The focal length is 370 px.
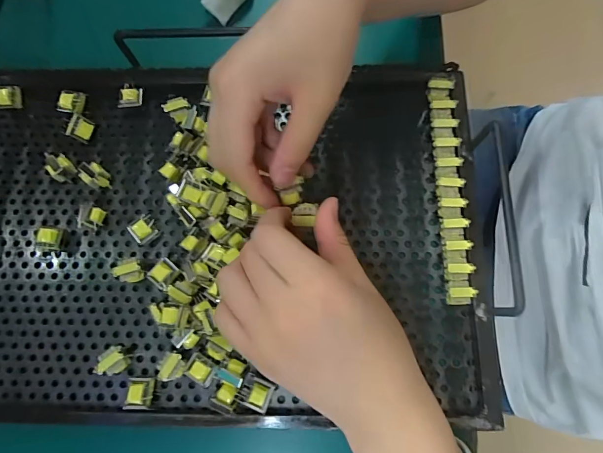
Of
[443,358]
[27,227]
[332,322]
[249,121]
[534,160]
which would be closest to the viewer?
[332,322]

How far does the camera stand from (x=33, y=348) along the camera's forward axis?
274 mm

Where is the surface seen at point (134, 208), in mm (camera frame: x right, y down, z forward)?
(-137, -14, 301)

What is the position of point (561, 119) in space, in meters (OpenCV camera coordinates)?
(0.294, -0.121, 0.416)

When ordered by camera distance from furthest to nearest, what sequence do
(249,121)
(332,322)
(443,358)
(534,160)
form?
1. (534,160)
2. (443,358)
3. (249,121)
4. (332,322)

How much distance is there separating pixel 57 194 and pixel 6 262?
65mm

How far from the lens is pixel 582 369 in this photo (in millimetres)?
349

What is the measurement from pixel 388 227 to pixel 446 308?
0.243 feet

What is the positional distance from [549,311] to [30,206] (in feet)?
1.597

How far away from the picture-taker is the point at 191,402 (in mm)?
265

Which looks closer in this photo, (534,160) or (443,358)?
(443,358)

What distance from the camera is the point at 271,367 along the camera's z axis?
0.654 ft

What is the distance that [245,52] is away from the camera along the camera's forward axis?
20.3 centimetres

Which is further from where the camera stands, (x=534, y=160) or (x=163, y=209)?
(x=534, y=160)

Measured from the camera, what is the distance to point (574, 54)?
80.7 cm

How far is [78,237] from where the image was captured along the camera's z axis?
29.5cm

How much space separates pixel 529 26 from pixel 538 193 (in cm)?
57.8

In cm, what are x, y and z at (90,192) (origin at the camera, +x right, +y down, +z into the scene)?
(-17.5, -2.8, 30.4)

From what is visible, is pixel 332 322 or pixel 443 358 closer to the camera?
pixel 332 322

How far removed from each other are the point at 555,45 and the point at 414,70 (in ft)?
2.371

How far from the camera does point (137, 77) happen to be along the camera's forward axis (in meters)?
0.315

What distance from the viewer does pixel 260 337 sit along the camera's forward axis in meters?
0.197

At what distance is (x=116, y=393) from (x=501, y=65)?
964mm
